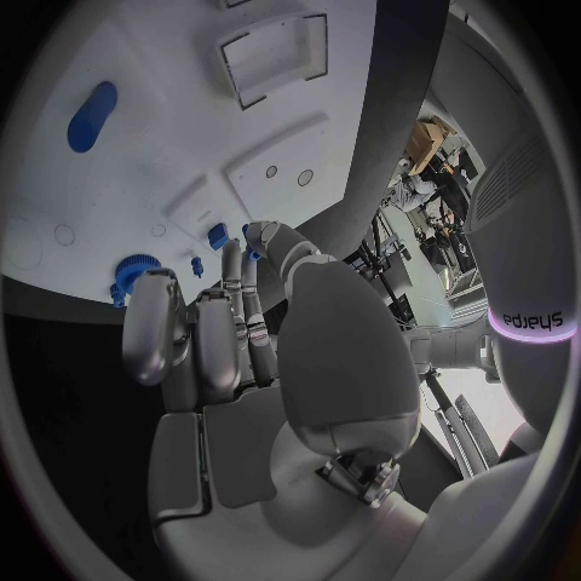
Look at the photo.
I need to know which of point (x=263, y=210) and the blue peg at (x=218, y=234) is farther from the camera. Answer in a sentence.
Of point (x=263, y=210) and the blue peg at (x=218, y=234), the one sitting further away is point (x=263, y=210).

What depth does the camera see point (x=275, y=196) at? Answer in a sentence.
Seen from the camera, point (x=275, y=196) lies at a depth of 0.186 m.

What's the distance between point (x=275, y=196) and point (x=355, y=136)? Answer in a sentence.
Between point (x=275, y=196) and point (x=355, y=136), the distance is 0.122 m.

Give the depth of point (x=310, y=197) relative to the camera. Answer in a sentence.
From where the picture was taken, point (x=310, y=197) is about 0.224 m away.

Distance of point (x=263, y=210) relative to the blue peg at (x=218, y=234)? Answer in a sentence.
A straight line from the blue peg at (x=218, y=234) to point (x=263, y=210) would be 0.063 m long.

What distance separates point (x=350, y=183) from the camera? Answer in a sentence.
The depth of point (x=350, y=183) is 0.251 m.

